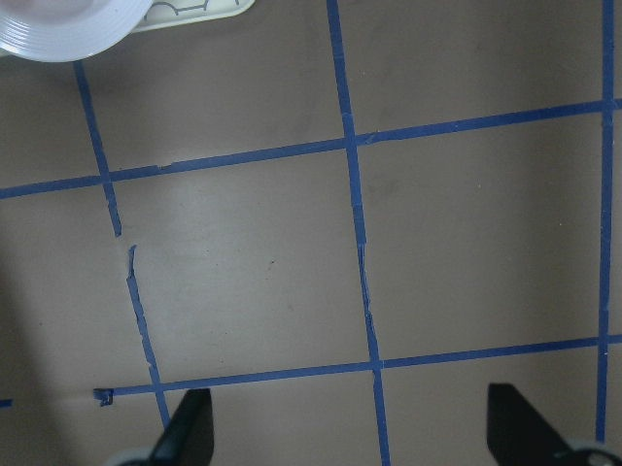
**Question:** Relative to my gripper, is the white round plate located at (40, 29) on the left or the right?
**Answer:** Left

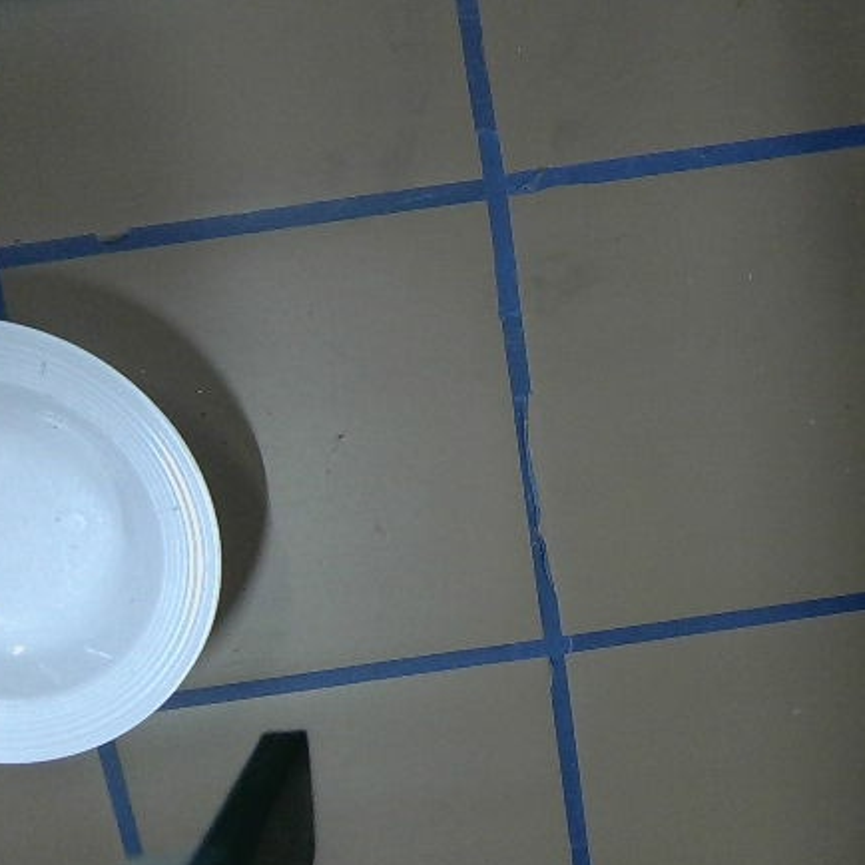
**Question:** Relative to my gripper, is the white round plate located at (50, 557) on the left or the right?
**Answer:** Left

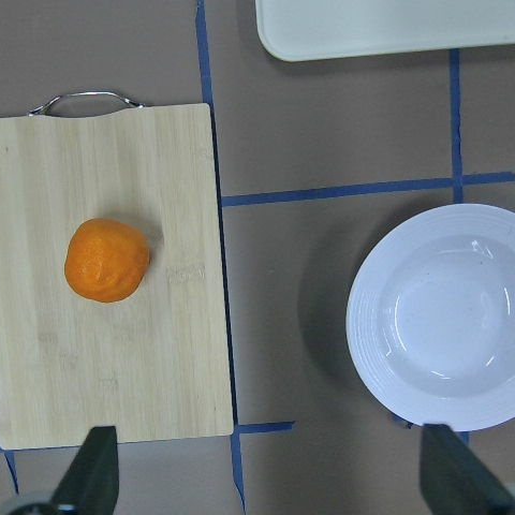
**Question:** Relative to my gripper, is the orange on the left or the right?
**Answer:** Left

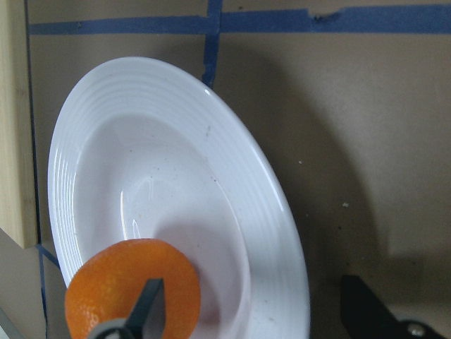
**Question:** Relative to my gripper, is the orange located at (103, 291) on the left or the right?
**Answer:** Left

